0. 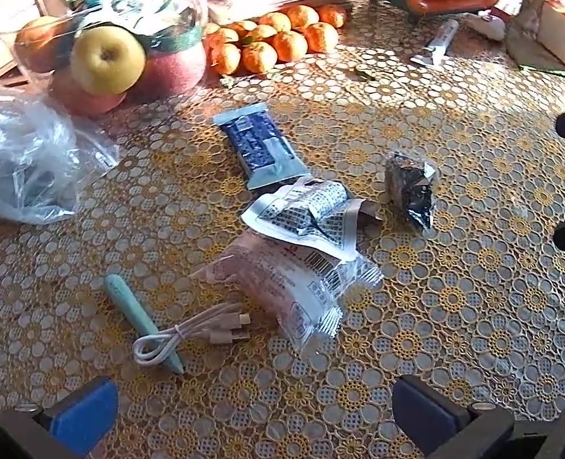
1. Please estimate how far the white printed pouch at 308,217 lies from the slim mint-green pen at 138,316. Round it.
approx. 13 cm
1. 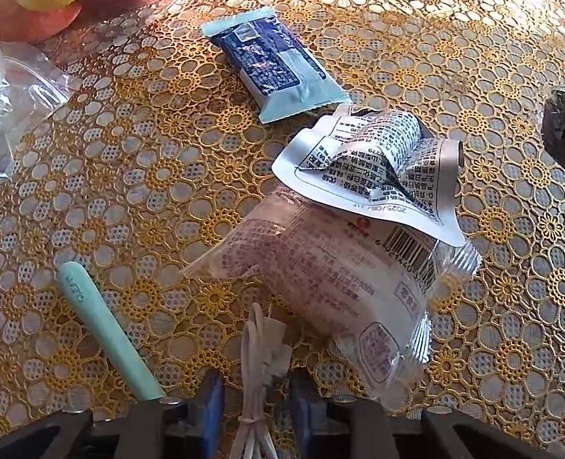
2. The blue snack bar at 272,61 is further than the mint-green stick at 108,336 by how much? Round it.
approx. 6 cm
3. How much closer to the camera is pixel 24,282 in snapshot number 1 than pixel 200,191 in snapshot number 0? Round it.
16 cm
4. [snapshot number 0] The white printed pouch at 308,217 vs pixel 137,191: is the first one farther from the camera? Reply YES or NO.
NO
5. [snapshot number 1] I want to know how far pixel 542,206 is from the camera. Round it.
approx. 20 cm
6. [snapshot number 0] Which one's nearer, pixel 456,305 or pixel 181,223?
pixel 456,305
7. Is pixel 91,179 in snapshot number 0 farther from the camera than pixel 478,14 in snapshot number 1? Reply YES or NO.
YES
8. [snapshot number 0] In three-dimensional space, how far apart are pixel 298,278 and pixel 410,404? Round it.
approx. 13 cm
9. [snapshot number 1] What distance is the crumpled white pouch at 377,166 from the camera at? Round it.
approx. 15 cm
